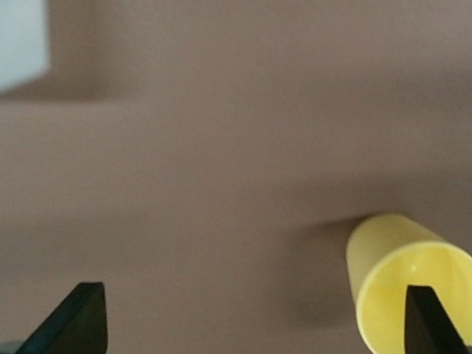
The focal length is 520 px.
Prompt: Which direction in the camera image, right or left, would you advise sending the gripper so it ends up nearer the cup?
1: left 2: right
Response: 2: right

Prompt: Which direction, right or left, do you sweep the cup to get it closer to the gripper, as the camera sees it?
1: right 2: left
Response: 2: left

